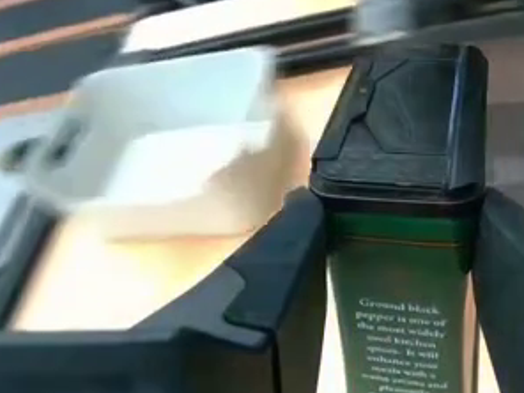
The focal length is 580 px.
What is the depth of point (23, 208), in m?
0.54
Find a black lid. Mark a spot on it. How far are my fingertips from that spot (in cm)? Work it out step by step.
Where the fingertips would meet: at (395, 224), depth ~ 11.0 cm
Black lid: at (399, 153), depth ~ 10.1 cm
Forward = object depth - fingertip depth = 10.1 - 11.0 = -0.9 cm
Right of the fingertips ~ 0.0 cm
Down from the fingertips ~ -1.4 cm
Total distance = sqrt(forward**2 + right**2 + down**2) = sqrt((-0.9)**2 + 0.0**2 + (-1.4)**2) = 1.7 cm
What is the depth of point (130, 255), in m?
0.47
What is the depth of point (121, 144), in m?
0.55
